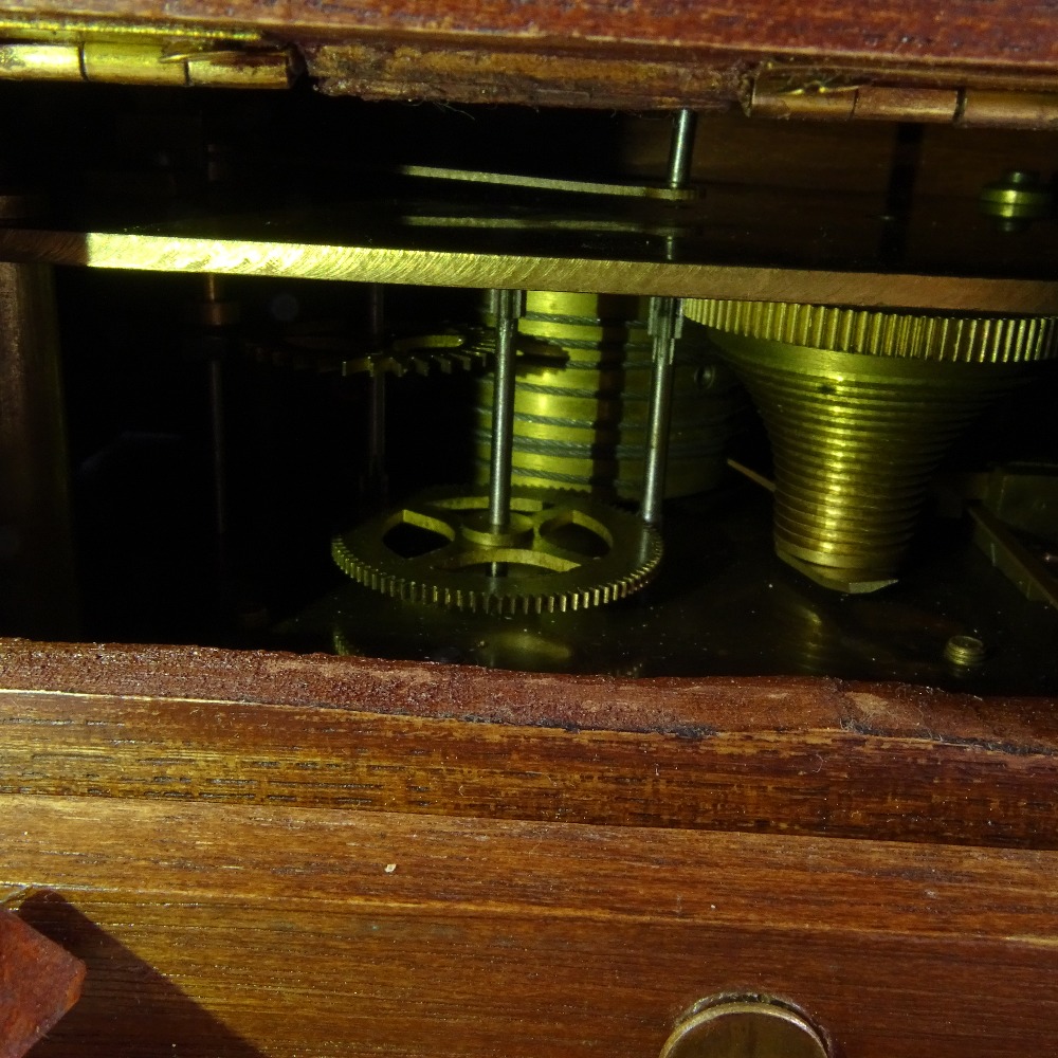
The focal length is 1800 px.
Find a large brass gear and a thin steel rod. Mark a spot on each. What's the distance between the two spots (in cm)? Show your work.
Large brass gear: pixel (503, 560), depth ≈ 24.5 cm
Thin steel rod: pixel (664, 343), depth ≈ 24.8 cm
Offset in the image plane ≈ 3.7 cm
Depth offset = 24.8 - 24.5 = 0.3 cm
Distance = √(offset in the image plane² + depth offset²) = √(3.7² + 0.3²) = 3.7 cm
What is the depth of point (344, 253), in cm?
20.4
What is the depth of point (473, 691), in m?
0.182
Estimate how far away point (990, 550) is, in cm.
26.3
